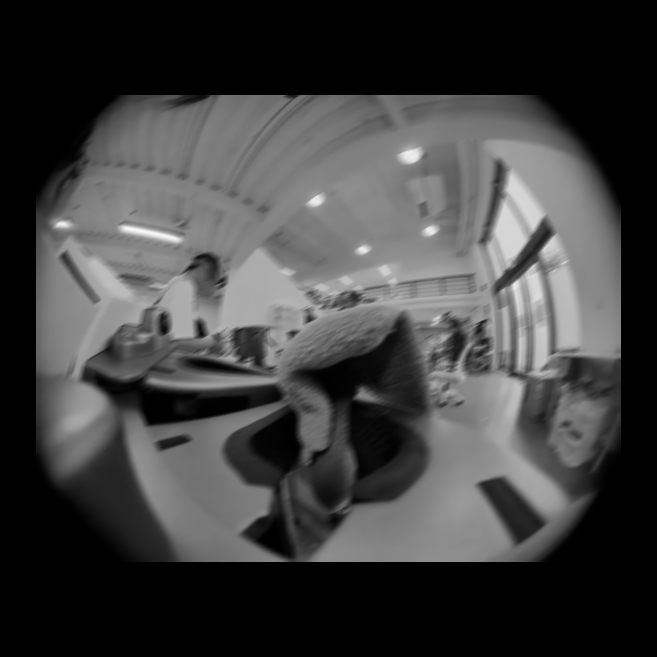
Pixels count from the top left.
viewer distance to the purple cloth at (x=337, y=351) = 0.06 m.
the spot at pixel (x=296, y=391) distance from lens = 0.07 m.
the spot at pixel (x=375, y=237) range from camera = 4.45 m.
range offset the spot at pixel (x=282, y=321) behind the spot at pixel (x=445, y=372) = 2.61 m.
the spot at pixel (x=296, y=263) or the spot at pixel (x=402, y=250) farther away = The spot at pixel (x=296, y=263).
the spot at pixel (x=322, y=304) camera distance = 6.52 m.
